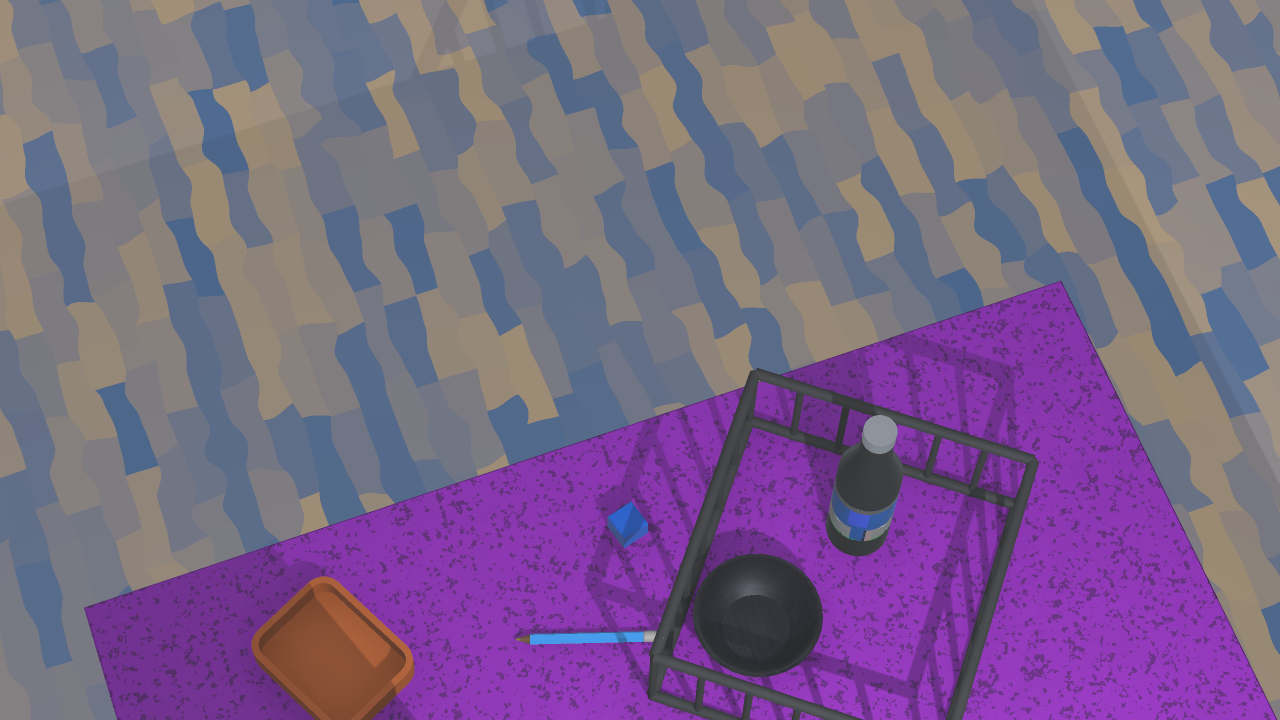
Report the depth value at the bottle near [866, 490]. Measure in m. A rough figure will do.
2.3 m.
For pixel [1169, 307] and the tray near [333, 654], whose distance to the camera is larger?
Pixel [1169, 307].
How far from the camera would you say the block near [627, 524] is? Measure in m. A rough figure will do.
2.4 m.
